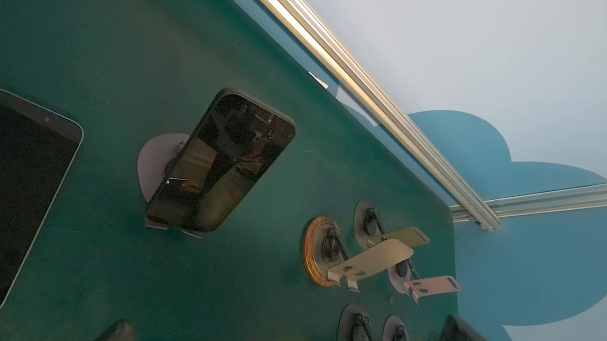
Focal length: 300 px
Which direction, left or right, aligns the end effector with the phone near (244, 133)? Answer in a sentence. To grasp the phone near (244, 133), the jaws have to slide left.
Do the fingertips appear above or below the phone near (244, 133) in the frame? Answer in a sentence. The fingertips appear below the phone near (244, 133) in the frame.
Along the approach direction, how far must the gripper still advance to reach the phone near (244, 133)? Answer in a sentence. In the gripper's forward direction, the gap from the tips to the phone near (244, 133) measures 15.4 cm.
